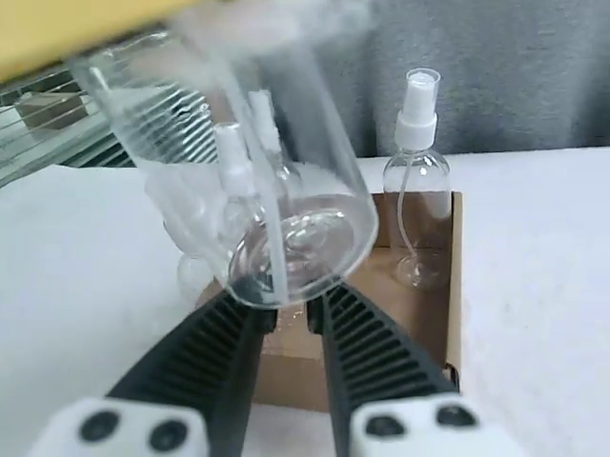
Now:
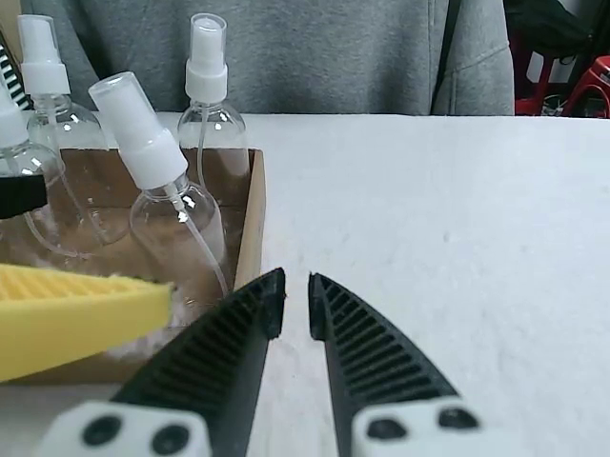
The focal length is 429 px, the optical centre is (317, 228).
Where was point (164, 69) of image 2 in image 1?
[357, 122]
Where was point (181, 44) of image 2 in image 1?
[373, 98]
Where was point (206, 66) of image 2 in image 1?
[416, 116]
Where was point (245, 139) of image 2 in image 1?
[448, 182]
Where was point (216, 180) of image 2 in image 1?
[415, 224]
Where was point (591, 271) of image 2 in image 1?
out of view
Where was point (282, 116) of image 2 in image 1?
[472, 157]
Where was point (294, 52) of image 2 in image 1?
[485, 93]
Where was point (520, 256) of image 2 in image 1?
out of view
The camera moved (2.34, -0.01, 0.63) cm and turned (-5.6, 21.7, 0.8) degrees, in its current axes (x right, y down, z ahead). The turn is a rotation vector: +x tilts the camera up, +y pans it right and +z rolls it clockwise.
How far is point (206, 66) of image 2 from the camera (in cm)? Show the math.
In image 1: (416, 116)
Lens distortion: small
With the camera's turn undone = (416, 116) rotated by (5.6, -21.7, -0.8) degrees = (250, 71)
Parallax in x = 250 - 206 = 44 px
Pixels from centre = 250 - 317 = -67 px
Depth = (focal length * move right - pixels from centre * move ahead) / parallax = (429 * 2.34 - (-67) * 0.63) / 44 = (1003.86 - (-42.21)) / 44 = 1046.07 / 44 = 23.8 cm
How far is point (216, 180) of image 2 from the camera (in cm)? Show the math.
In image 1: (415, 224)
Lens distortion: small
With the camera's turn undone = (415, 224) rotated by (5.6, -21.7, -0.8) degrees = (250, 182)
Parallax in x = 250 - 216 = 34 px
Pixels from centre = 250 - 317 = -67 px
Depth = (focal length * move right - pixels from centre * move ahead) / parallax = (429 * 2.34 - (-67) * 0.63) / 34 = (1003.86 - (-42.21)) / 34 = 1046.07 / 34 = 30.8 cm
